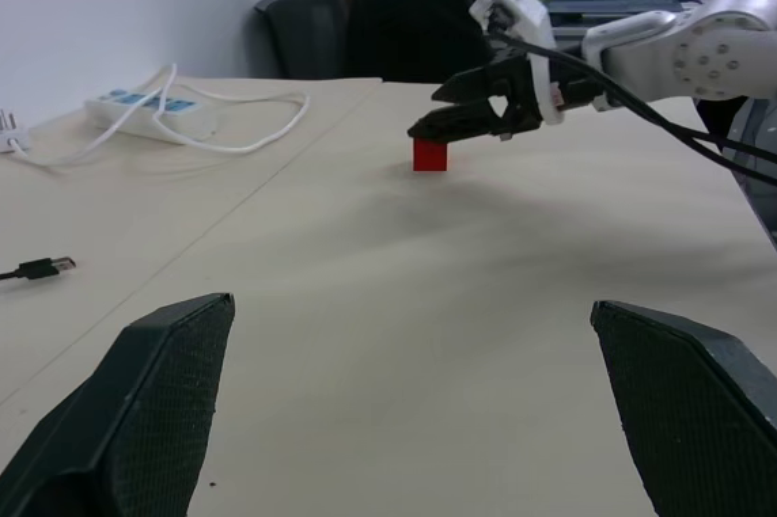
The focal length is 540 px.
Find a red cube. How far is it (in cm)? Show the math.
Position in the image: (429, 156)
Edge pixels: (413, 155), (447, 155)
Apparent size = 447 − 413 = 34 px
Real size ≈ 3.2 cm
Distance from the camera = focal length × real size / apparent size = 540 × 3.2 / 34 = 50.8 cm
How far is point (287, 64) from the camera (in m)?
1.04
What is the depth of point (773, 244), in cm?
37.1
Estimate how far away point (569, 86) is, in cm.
38.9
